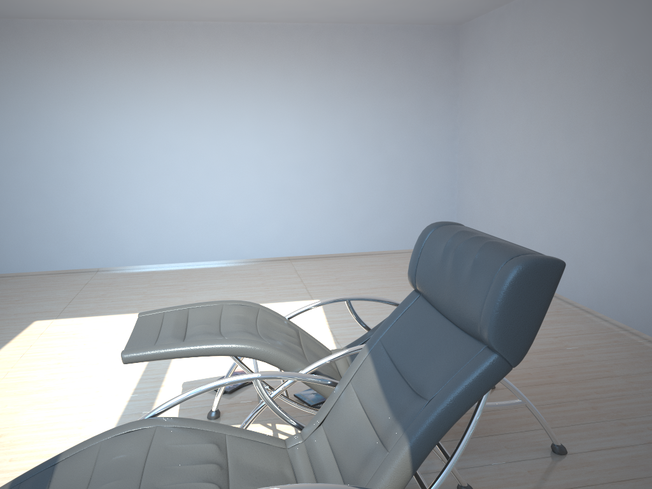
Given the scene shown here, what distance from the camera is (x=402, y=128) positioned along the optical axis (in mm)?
7355

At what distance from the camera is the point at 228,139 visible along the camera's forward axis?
22.9 feet

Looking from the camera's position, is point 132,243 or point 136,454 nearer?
point 136,454

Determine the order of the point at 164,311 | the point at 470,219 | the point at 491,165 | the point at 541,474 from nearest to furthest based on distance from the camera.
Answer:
the point at 541,474
the point at 164,311
the point at 491,165
the point at 470,219

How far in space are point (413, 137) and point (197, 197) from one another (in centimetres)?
289

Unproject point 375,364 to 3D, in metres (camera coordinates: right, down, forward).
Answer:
(0.19, 0.45, 2.12)

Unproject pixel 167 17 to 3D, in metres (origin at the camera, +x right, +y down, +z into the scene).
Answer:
(-1.79, -2.57, 6.40)

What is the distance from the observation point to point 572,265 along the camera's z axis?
205 inches

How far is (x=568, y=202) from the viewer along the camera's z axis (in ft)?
17.1

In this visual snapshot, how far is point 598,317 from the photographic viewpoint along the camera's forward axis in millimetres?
4870

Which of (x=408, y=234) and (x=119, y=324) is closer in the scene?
(x=119, y=324)

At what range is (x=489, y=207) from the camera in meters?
6.75

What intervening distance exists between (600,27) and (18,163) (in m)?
6.22

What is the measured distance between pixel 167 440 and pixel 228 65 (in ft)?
18.4

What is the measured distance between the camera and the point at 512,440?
9.72 feet

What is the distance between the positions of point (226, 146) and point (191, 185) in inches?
25.7

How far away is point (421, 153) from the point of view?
7464mm

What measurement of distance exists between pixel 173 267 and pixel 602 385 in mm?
5099

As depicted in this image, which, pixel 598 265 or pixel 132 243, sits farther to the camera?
pixel 132 243

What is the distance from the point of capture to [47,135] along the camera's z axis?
6.58 m

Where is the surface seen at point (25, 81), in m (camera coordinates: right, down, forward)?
(-3.42, -1.86, 6.44)

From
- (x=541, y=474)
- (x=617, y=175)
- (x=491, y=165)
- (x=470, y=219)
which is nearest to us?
(x=541, y=474)

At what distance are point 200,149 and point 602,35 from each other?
4.48 meters
